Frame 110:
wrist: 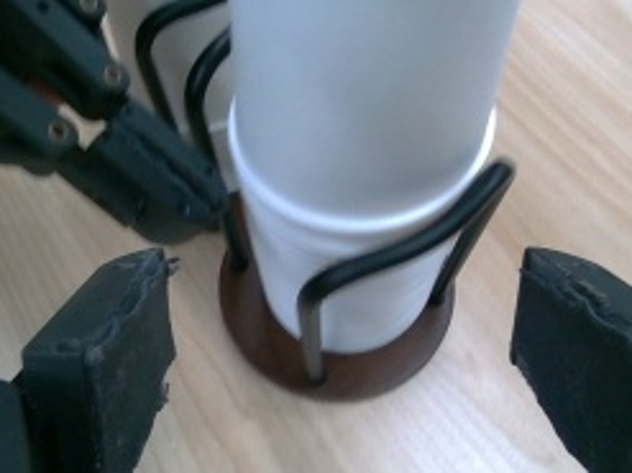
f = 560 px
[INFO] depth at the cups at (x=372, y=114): 12.1 cm.
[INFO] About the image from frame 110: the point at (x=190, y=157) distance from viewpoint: 15.9 cm.
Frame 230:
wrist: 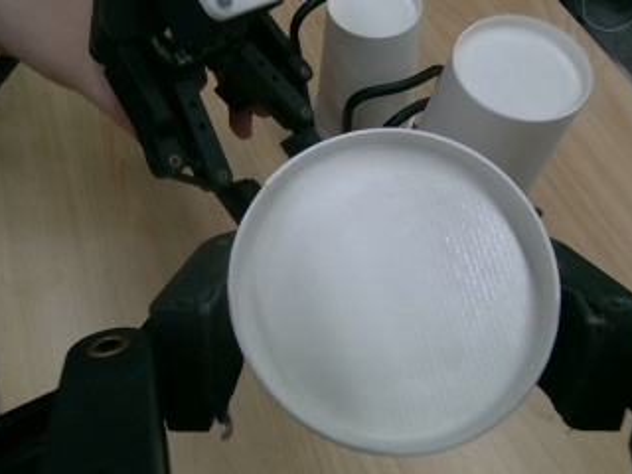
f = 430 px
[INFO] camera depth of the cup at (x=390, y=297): 7.5 cm.
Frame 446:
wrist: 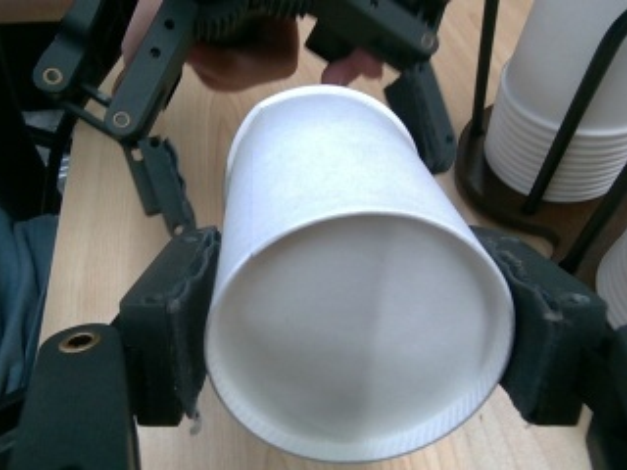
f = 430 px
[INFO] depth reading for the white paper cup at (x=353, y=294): 6.9 cm.
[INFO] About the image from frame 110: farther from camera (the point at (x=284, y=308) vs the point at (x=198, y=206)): The point at (x=284, y=308).
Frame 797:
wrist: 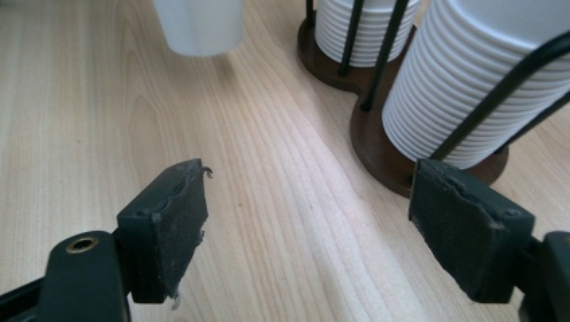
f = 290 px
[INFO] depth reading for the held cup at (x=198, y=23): 18.4 cm.
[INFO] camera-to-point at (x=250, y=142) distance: 21.8 cm.
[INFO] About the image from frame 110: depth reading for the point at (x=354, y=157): 13.0 cm.
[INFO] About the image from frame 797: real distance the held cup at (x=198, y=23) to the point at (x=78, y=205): 14.6 cm.
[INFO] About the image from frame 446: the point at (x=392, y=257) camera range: 6.7 cm.
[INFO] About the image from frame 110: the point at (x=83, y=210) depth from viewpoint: 29.1 cm.
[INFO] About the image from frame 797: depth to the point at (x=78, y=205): 19.7 cm.
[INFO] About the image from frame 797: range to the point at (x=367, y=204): 19.3 cm.
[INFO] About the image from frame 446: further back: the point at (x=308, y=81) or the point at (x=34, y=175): The point at (x=34, y=175).
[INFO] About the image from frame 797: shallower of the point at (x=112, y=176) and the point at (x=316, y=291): The point at (x=316, y=291).
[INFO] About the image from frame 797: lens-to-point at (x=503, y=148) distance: 19.1 cm.
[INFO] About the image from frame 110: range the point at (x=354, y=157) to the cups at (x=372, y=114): 1.3 cm.
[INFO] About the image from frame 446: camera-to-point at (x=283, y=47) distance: 18.0 cm.
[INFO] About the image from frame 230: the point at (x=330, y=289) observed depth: 7.6 cm.
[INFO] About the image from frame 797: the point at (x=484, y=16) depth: 11.2 cm.
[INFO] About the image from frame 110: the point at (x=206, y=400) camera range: 24.3 cm.
